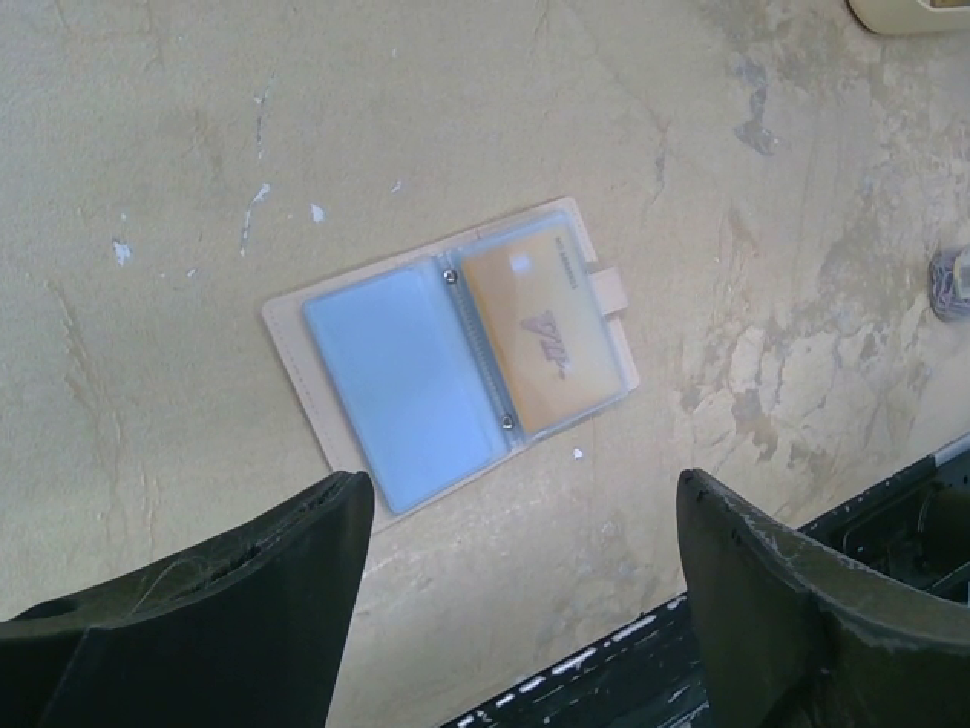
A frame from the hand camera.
L/R offset to the card holder at pixel (454, 348) from the tips? Answer in centimeters. Number only. Count right as positive.
-3.7
How far back from the lens is the card holder at pixel (454, 348)? Answer in centimeters. Number only.
28.6
Would moving the gripper 8 cm in its pointing direction leave it still before the gold credit card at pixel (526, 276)? Answer yes or no.
Yes.
